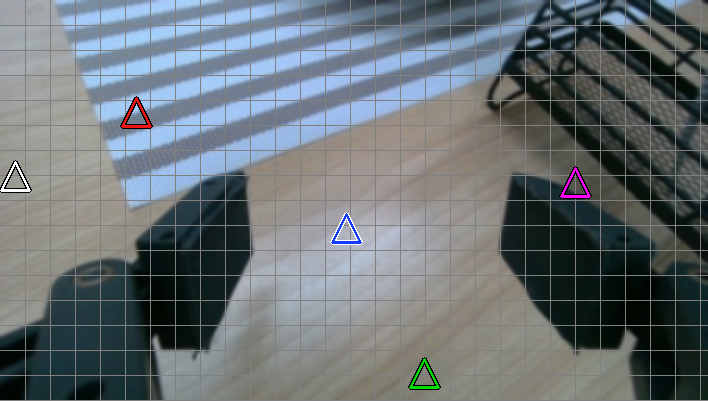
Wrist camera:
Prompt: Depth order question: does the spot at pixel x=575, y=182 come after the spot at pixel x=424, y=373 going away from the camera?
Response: yes

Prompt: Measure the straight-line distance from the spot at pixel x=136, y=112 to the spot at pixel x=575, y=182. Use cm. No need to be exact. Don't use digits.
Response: twenty-one centimetres

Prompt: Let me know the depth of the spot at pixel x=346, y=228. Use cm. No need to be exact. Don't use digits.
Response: fifteen centimetres

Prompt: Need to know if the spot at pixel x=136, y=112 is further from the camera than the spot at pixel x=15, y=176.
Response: yes

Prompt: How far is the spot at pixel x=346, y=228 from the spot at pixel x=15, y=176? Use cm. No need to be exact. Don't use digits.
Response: thirteen centimetres

